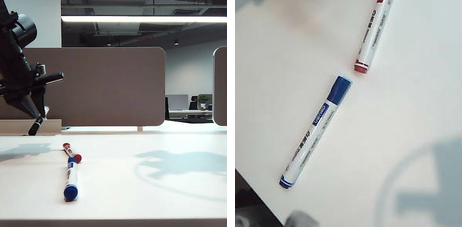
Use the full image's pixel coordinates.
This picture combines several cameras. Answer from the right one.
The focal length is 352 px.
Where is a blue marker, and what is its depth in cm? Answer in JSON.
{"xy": [315, 132], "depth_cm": 40.5}
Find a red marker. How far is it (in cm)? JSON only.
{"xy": [380, 13], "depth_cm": 39.7}
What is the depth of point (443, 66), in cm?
37.7
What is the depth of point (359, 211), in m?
0.386
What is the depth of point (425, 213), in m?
0.363
